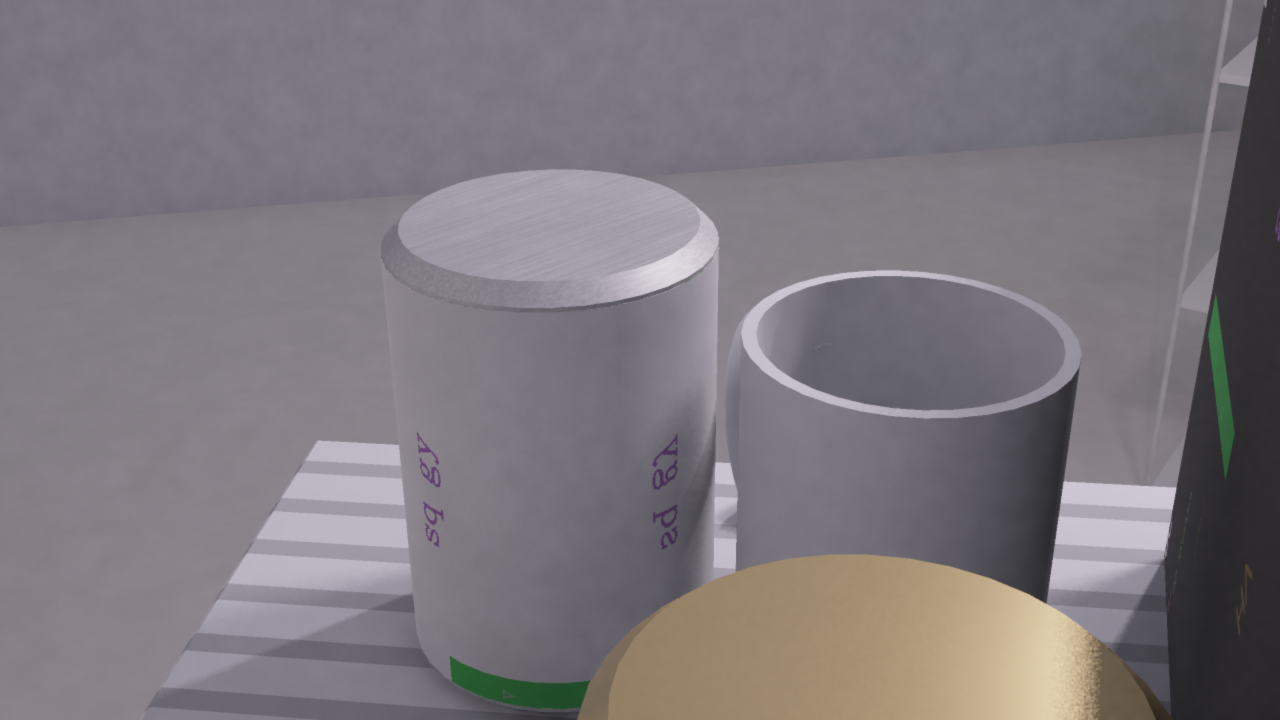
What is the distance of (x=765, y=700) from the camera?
182 mm

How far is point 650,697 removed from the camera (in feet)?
0.599

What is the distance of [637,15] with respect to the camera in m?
3.185

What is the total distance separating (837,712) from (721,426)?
2.152 m

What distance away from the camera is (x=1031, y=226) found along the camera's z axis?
3.062m

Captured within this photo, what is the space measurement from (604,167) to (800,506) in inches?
120.97

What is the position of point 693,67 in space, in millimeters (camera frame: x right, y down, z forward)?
(118, -643, 3262)

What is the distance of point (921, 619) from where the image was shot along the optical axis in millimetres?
196

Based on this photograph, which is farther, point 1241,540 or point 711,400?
point 711,400

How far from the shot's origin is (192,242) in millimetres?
3027

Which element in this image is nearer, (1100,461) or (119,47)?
(1100,461)

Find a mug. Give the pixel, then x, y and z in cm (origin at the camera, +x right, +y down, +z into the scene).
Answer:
[902,459], at (4.8, 1.8, 27.3)

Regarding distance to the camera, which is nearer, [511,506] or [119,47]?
[511,506]

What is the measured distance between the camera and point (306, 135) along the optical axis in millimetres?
3157

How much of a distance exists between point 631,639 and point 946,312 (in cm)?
15.6

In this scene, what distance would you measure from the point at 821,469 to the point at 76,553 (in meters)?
1.941

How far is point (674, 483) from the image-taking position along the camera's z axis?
0.326 meters

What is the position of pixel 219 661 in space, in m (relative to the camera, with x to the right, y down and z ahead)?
(-0.103, 0.074, 0.364)
